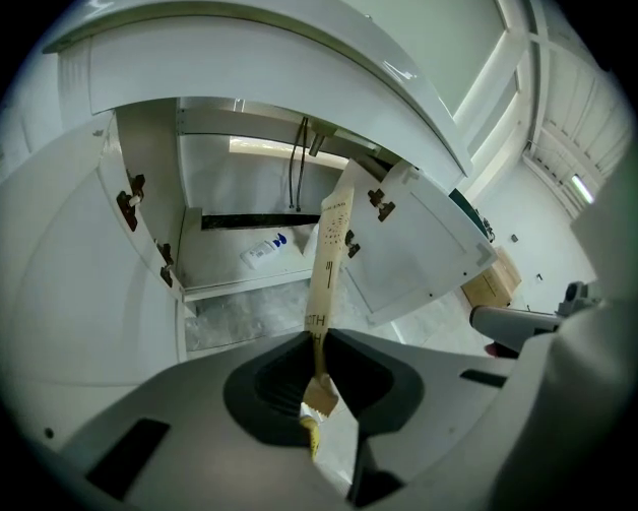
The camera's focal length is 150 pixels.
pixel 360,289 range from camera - 20.9 inches.
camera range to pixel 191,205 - 21.8 inches.
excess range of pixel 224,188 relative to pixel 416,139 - 13.9 inches.
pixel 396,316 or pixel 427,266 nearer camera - Pixel 427,266.
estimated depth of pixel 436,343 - 33.9 inches.
